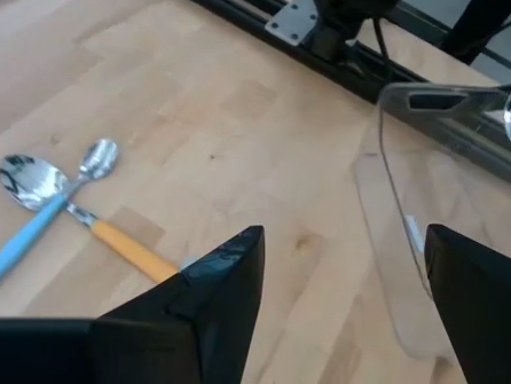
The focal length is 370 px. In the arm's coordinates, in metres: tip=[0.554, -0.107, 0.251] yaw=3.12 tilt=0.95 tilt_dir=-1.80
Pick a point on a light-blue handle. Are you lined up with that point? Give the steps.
Light-blue handle: pixel (9, 256)
Spot straight below the gripper: (237, 358)
Error right in the picture ~ -0.191 m
Error up in the picture ~ 0.066 m
Picture right, in the arm's axes = (cos(yaw), sin(yaw)) = (cos(3.12), sin(3.12)) = (-1.000, 0.022)
Picture up, in the arm's axes = (-sin(yaw), cos(yaw)) = (-0.022, -1.000)
Move = error right * picture right + error up * picture up = -0.191 * (-1.000, 0.022) + 0.066 * (-0.022, -1.000) = (0.190, -0.070) m
Target = tip + move = (0.554, -0.107) + (0.190, -0.070) = (0.744, -0.177) m
Length of the move = sqrt(0.190**2 + (-0.070)**2) = 0.202 m
Lined up (within 0.02 m)? 0.202 >= 0.02, so no
